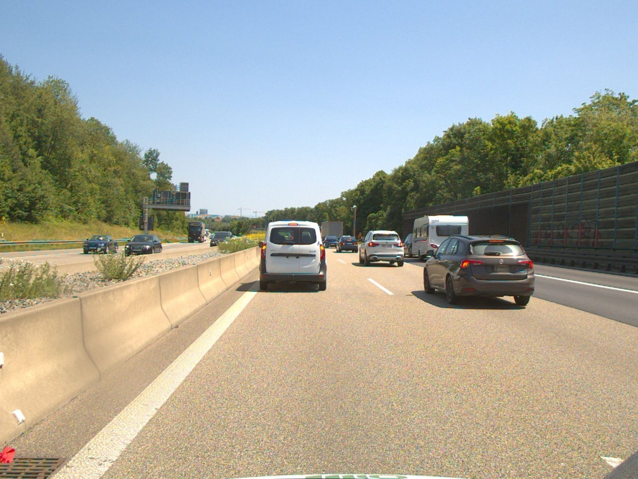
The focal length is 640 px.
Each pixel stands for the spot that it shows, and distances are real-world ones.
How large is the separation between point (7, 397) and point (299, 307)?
835 cm

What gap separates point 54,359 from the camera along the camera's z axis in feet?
18.5

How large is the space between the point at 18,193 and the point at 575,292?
62581mm

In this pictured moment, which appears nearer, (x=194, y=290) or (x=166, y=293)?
(x=166, y=293)

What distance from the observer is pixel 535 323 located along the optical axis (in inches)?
428

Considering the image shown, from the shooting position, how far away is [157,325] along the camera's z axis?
9105mm

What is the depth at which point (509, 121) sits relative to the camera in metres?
67.1

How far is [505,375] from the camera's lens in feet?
22.5

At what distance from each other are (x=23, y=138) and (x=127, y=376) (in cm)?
7832

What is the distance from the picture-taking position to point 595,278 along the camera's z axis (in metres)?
22.4

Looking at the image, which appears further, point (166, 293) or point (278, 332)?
point (166, 293)

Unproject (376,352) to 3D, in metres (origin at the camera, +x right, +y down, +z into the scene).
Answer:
(0.72, 1.36, 8.12)

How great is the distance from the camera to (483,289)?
13.0m

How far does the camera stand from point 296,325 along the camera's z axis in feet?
33.9

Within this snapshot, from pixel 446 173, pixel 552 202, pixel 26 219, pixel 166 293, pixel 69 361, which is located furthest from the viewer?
pixel 446 173

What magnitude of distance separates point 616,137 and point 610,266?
18.5m

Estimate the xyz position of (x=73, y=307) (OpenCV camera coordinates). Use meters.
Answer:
(-2.36, 0.63, 6.23)

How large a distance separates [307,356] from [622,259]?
2459 cm

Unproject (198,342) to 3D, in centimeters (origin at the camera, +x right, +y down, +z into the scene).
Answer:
(-163, 132, 870)

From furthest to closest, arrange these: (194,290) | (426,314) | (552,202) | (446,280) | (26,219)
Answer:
(26,219)
(552,202)
(446,280)
(194,290)
(426,314)

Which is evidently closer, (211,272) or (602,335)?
(602,335)

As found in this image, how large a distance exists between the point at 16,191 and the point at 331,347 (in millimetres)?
66038

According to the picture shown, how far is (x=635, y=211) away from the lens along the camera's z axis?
30179 millimetres
